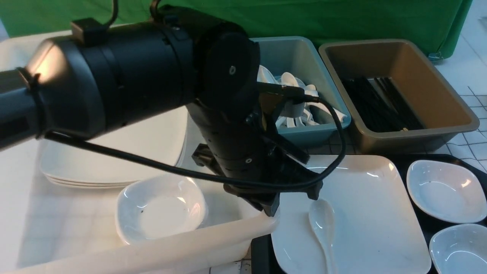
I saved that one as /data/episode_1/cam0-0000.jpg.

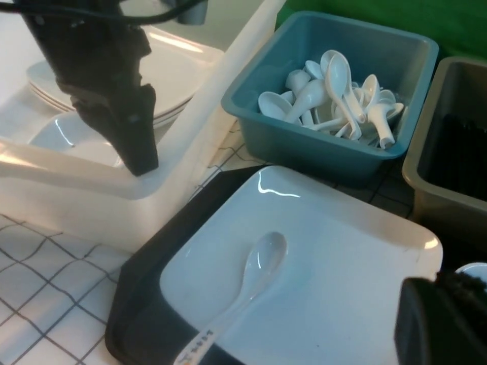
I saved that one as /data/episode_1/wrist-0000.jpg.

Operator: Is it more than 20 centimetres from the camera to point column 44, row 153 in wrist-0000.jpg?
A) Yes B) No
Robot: A) Yes
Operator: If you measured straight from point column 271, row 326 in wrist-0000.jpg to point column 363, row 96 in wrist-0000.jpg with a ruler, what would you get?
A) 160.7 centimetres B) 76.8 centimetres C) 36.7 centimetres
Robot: C) 36.7 centimetres
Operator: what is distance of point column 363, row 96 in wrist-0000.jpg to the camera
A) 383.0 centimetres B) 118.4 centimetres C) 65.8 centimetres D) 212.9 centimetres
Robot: C) 65.8 centimetres
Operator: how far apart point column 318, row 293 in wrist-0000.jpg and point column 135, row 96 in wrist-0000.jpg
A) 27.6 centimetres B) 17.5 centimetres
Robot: A) 27.6 centimetres
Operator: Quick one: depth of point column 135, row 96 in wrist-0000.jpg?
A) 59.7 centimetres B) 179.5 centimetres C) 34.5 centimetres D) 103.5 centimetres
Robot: C) 34.5 centimetres
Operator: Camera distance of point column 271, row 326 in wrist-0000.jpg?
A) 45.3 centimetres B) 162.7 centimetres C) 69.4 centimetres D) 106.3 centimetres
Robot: A) 45.3 centimetres
